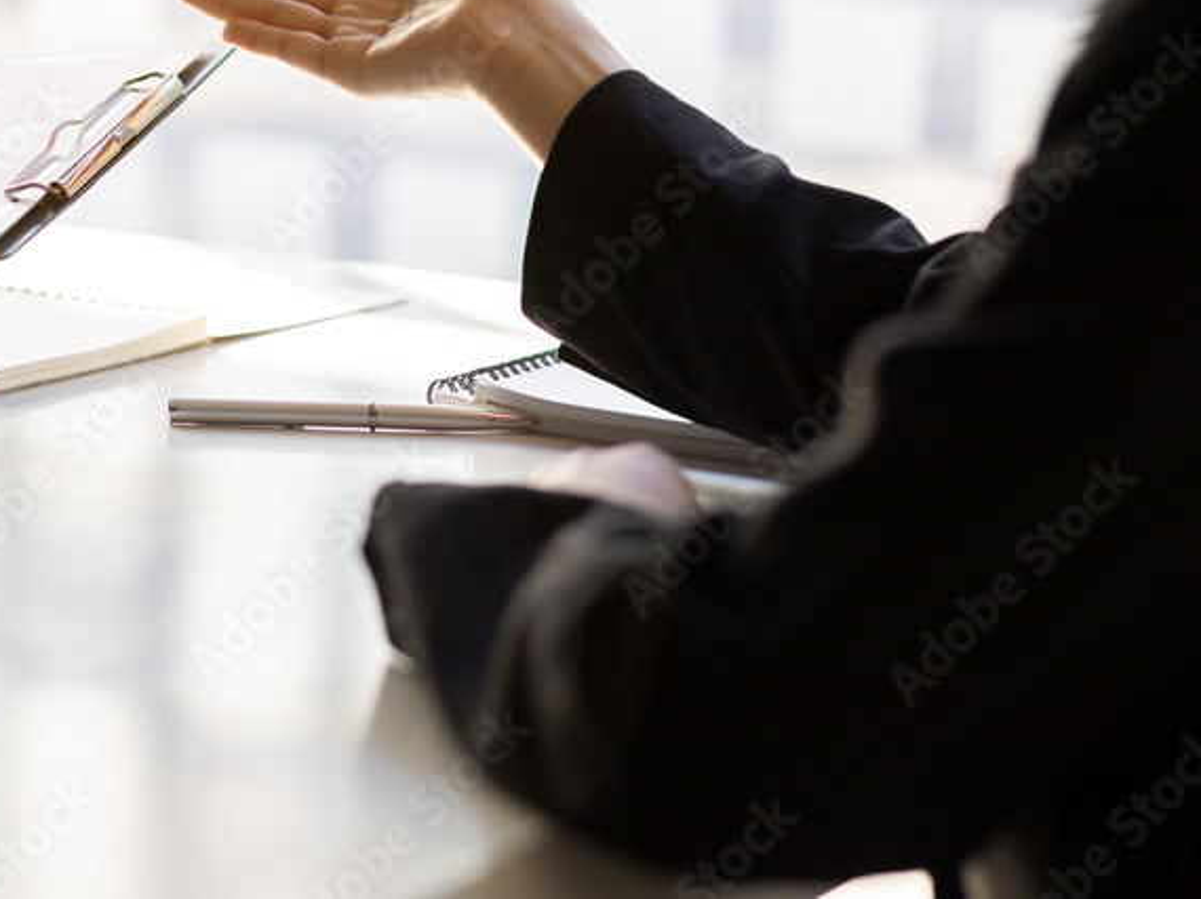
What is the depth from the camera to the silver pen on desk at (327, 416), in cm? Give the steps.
Edges: (168, 412), (527, 421)
Physical size across the view ~ 8.2 cm
Size in the image = sqrt((527 - 168)**2 + (421 - 412)**2) = 359 px
Focal length ~ 5320 px
Distance from the camera = focal length * physical size / size in the image = 5320 * 8.2 / 359 = 121.5 cm
